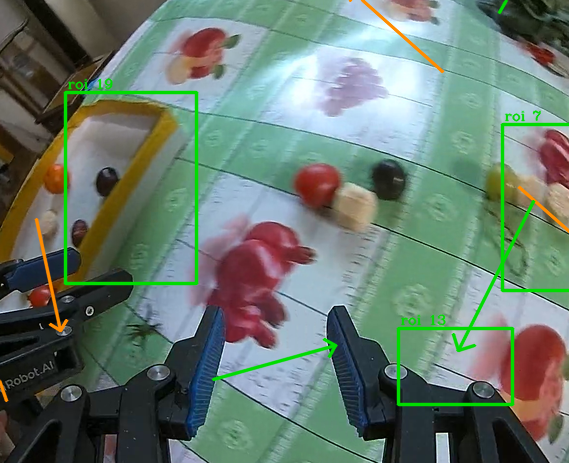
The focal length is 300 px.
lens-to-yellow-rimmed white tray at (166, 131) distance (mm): 243
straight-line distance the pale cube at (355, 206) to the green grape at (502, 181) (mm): 109
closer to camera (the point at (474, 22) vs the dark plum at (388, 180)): dark plum at (388, 180)
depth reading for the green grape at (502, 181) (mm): 166
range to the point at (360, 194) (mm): 182
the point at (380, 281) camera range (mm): 181
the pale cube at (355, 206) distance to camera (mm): 179
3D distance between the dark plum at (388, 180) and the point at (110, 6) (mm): 1999
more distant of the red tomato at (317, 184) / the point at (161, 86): point at (161, 86)
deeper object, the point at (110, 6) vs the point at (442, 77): point at (110, 6)
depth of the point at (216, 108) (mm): 290
